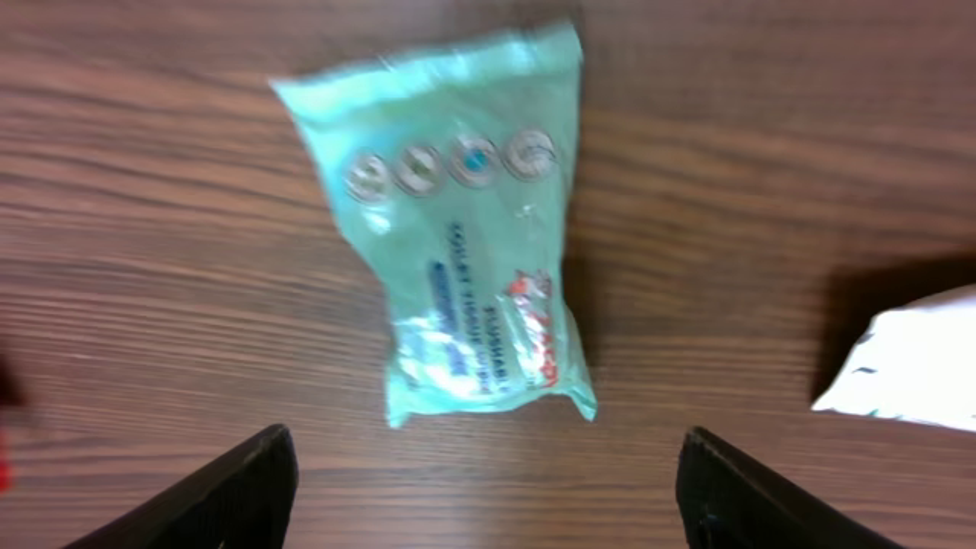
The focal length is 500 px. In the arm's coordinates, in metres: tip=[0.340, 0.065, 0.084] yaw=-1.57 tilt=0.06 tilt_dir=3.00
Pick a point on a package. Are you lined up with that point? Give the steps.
Package: pixel (438, 127)
Going straight down, the gripper lands at: (486, 299)
Error right in the image: about -0.013 m
Error up in the image: about 0.047 m
Image right, in the arm's axes = (cos(yaw), sin(yaw)) = (cos(-1.57), sin(-1.57)) = (0.001, -1.000)
Image up, in the arm's axes = (-sin(yaw), cos(yaw)) = (1.000, 0.001)
Move = error right * image right + error up * image up = -0.013 * (0.001, -1.000) + 0.047 * (1.000, 0.001) = (0.047, 0.013) m
New position = tip + move = (0.340, 0.065) + (0.047, 0.013) = (0.387, 0.078) m
Length of the move = sqrt(0.047^2 + 0.013^2) = 0.049 m
Lined up (within 0.02 m)? 0.049 >= 0.02, so no
